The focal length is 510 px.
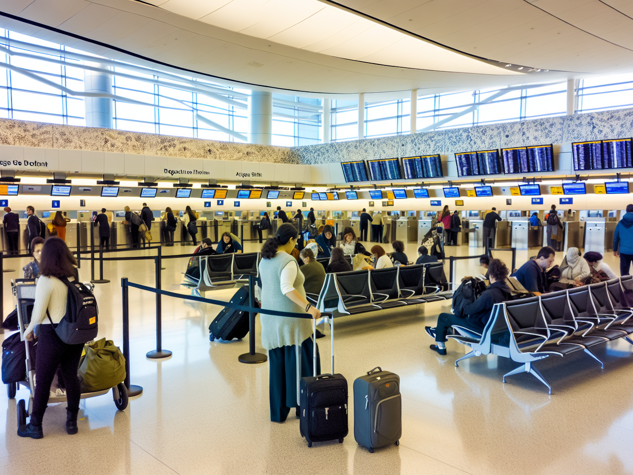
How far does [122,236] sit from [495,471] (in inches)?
723

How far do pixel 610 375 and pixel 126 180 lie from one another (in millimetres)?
17429

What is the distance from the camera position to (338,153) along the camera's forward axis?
2203 cm

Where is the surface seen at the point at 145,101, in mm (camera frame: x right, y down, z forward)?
(-9349, -7426, 27774)

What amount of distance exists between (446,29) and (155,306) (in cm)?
1051

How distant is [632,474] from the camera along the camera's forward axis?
2.97 meters

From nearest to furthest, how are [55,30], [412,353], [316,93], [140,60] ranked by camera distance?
[412,353]
[55,30]
[140,60]
[316,93]

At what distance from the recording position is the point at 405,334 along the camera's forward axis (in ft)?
20.7

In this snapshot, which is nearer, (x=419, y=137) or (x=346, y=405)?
(x=346, y=405)

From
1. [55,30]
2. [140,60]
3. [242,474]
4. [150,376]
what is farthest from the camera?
[140,60]

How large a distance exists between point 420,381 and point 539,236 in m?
15.2

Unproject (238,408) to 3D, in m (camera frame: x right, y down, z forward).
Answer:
(-0.60, 1.32, 3.93)

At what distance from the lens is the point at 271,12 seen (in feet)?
44.2

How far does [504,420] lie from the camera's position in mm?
3765

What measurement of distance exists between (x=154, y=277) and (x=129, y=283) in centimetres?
674

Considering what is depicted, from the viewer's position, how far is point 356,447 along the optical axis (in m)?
3.32

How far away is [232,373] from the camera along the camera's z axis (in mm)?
4785

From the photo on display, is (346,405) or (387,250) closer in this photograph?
(346,405)

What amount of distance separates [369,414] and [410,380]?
4.95 ft

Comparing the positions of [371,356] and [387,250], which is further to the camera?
[387,250]

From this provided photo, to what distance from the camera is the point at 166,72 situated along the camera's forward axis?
929 inches

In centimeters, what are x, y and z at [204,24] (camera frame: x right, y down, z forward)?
(-312, -592, 1412)

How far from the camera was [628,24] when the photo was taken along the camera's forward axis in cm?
1251
